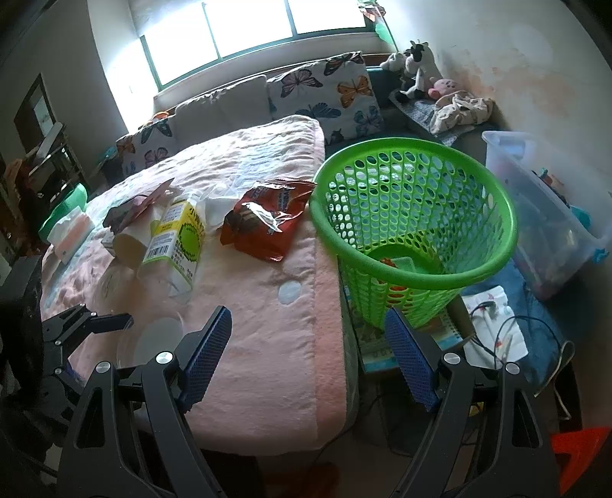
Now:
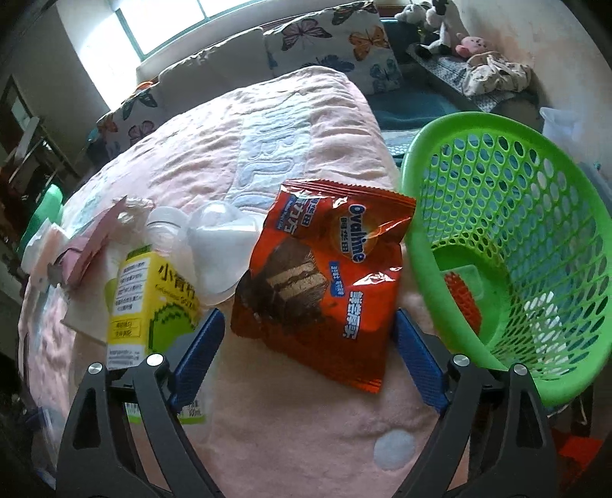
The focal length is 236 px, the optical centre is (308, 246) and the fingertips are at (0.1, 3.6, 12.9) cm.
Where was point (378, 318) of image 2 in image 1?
[284, 227]
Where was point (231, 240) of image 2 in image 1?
[226, 202]
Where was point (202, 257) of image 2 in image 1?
[211, 208]
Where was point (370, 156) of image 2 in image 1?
[307, 169]
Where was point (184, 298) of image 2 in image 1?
[197, 227]
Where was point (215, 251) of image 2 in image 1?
[217, 206]
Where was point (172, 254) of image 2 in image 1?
[196, 205]
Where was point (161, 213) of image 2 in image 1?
[191, 191]
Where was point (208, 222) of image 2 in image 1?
[216, 193]
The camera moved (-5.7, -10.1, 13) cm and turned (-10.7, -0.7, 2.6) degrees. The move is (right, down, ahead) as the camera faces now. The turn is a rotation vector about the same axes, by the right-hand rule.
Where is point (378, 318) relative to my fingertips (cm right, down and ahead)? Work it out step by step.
Match in image 1: (284, 227)
Lens distortion: small
With the camera's turn undone = (284, 227) rotated by (10.7, 0.7, -2.6) degrees = (284, 183)
Parallax in y = 183 - 318 = -135 px
Pixels from centre = 183 - 246 = -63 px
Depth = (focal length × move down - pixels from centre × move ahead) / parallax = (236 × (-10.1) - (-63) × 13) / (-135) = (-2383.6 - (-819)) / (-135) = -1564.6 / (-135) = 11.6 cm
Right of the camera ≈ 3.7 cm
Down from the camera ≈ 3.8 cm
Offset = (right, down, depth) - fingertips = (3.7, 3.8, 11.6) - (0.1, 3.6, 12.9) = (3.6, 0.2, -1.3) cm
Between the fingers? maybe
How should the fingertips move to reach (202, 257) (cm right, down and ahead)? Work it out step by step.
Match in image 1: (211, 208)
Lens distortion: small
With the camera's turn undone = (211, 208) rotated by (10.7, 0.7, -2.6) degrees = (207, 166)
Parallax in y = 166 - 257 = -91 px
Pixels from centre = 166 - 246 = -80 px
Depth = (focal length × move down - pixels from centre × move ahead) / parallax = (236 × (-10.1) - (-80) × 13) / (-91) = (-2383.6 - (-1040)) / (-91) = -1343.6 / (-91) = 14.8 cm
Right of the camera ≈ -7.0 cm
Down from the camera ≈ 0.7 cm
Offset = (right, down, depth) - fingertips = (-7.0, 0.7, 14.8) - (0.1, 3.6, 12.9) = (-7.1, -2.9, 1.9) cm
Between the fingers? no
